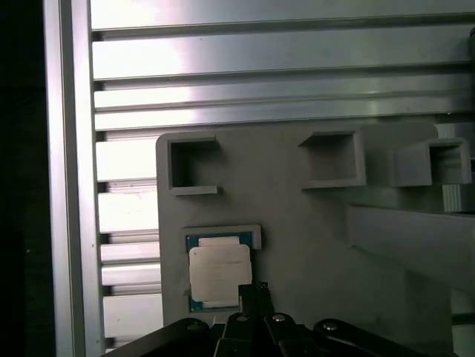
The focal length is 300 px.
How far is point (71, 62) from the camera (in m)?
0.231
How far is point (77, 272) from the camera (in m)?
0.226
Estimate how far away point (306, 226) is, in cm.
22.2
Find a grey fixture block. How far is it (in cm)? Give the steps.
Location: (411, 161)
Edge pixels: (428, 140), (431, 184)
Size in pixels = sqrt((431 - 428)^2 + (184 - 140)^2) = 44 px
True size: about 2.8 cm
Distance = focal length * true size / size in pixels = 300 * 2.8 / 44 = 19.1 cm
